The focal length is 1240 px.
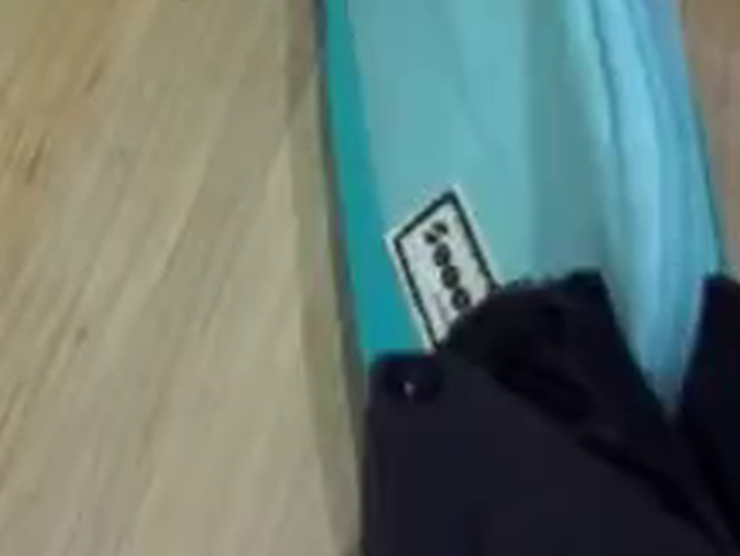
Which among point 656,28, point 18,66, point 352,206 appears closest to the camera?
point 656,28

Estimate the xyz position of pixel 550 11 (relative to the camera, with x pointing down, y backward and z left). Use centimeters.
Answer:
(-4.6, -21.2, -3.1)

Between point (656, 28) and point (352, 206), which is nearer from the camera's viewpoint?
point (656, 28)

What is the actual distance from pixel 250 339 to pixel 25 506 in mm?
59

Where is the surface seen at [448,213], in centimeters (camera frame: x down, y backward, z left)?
(-1.2, -22.6, -1.4)

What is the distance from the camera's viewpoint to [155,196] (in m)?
0.294

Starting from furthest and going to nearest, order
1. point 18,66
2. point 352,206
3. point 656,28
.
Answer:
point 18,66 > point 352,206 > point 656,28

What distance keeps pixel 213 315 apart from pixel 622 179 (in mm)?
112

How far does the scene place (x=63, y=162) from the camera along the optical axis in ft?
0.975

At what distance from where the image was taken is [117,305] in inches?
10.89

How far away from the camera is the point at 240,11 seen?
32.9cm

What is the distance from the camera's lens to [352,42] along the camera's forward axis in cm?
28.1

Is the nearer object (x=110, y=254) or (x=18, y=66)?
(x=110, y=254)

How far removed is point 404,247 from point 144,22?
4.97 inches

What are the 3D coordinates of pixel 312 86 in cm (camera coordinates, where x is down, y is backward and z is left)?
(-4.9, -31.7, 1.5)

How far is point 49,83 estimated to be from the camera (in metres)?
0.310

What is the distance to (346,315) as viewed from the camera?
0.281 m

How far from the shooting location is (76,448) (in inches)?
10.14

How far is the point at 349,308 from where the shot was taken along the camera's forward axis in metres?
0.282

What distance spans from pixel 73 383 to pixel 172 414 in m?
0.022

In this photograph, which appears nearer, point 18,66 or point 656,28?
point 656,28

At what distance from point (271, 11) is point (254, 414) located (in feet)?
0.392

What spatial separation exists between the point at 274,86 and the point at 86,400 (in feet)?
0.322
